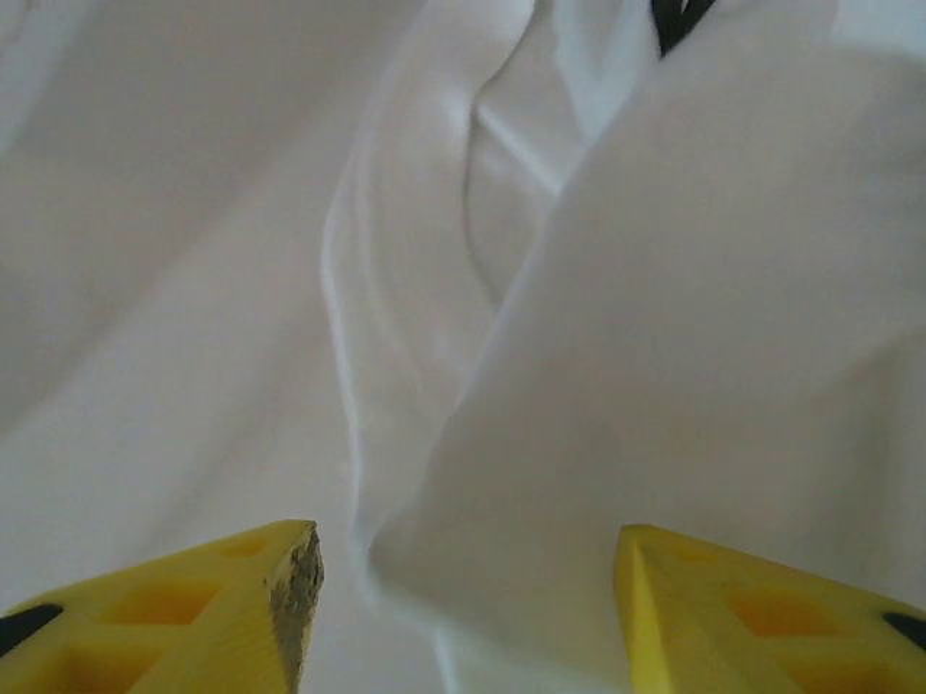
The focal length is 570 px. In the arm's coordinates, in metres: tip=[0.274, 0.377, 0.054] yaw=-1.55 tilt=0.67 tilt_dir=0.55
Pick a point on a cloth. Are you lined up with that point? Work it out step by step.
Cloth: at (696, 360)
Going straight down, the gripper lands at: (500, 529)
Offset right in the picture ≈ 0.037 m
Offset up in the picture ≈ 0.033 m
Picture right, in the arm's axes = (cos(yaw), sin(yaw)) = (cos(-1.55), sin(-1.55)) = (0.021, -1.000)
Picture up, in the arm's axes = (-sin(yaw), cos(yaw)) = (1.000, 0.021)
Move = offset right × picture right + offset up × picture up = 0.037 × (0.021, -1.000) + 0.033 × (1.000, 0.021) = (0.034, -0.036) m
New position = tip + move = (0.274, 0.377) + (0.034, -0.036) = (0.308, 0.341) m
Distance to move = √(0.034² + (-0.036)²) = 0.050 m
Lined up (within 0.02 m)? 0.050 ≥ 0.02, so no
